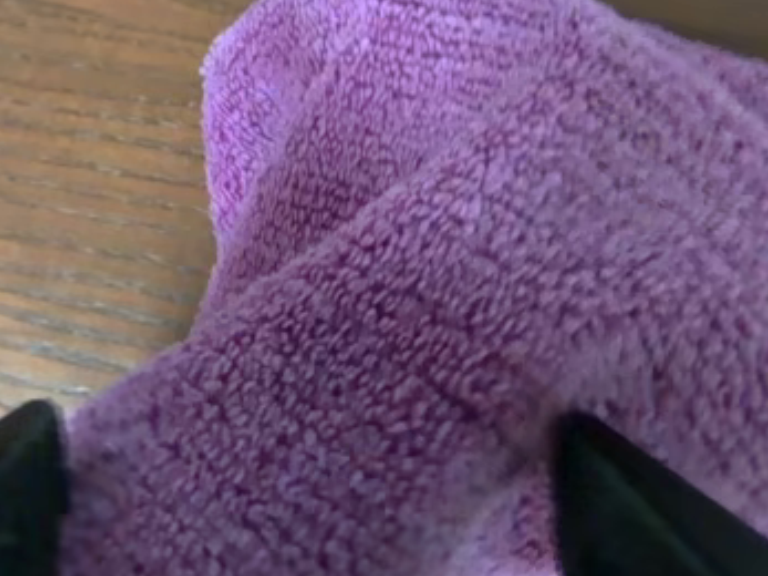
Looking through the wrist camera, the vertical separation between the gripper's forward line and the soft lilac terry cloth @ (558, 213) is 3.1 centimeters up.
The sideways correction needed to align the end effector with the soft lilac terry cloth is 3.3 centimeters right.
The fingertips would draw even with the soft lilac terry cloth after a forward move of 1.2 centimeters.
